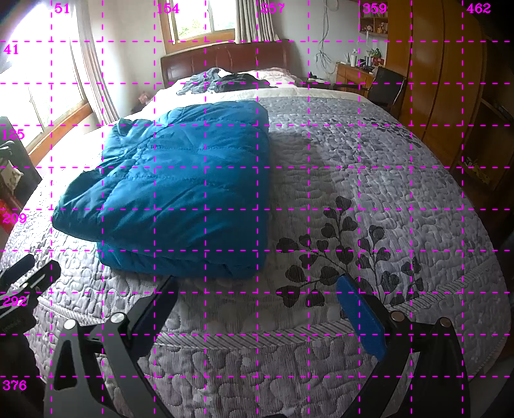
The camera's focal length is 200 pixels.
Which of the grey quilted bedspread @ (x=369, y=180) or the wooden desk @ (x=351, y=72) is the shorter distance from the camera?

grey quilted bedspread

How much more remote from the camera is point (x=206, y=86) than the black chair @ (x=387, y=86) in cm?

63.2

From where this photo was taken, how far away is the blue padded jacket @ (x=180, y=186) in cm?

16.0

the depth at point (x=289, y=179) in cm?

31.5

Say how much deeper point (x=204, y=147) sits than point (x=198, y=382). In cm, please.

6.7

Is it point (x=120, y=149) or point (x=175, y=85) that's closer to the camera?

point (x=120, y=149)

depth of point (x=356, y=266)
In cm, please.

21.0

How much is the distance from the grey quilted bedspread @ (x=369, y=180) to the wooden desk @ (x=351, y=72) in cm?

254.5

